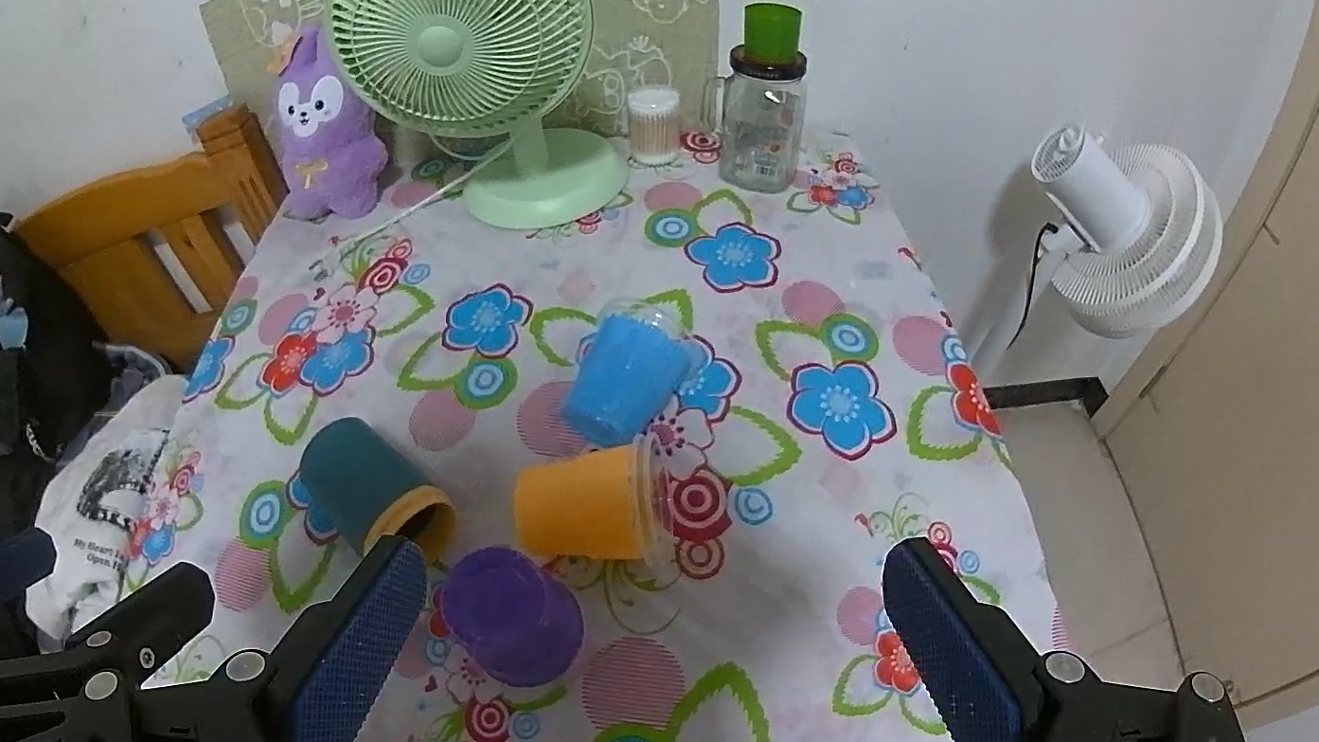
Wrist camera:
Question: In the OpenGL convention, where the camera looks down the negative z axis, which object has the more negative z value, the white fan near 1122,235 or the blue cup near 624,372?
Answer: the white fan

Question: Suppose something hits the white fan near 1122,235 on the side next to the purple cup near 510,614. Does the white fan near 1122,235 move right or left in the image?
Answer: right

Question: Suppose the orange cup near 581,500 gets packed so it sits right over the white fan near 1122,235. In the photo, does the orange cup near 581,500 move left or right?
Answer: right

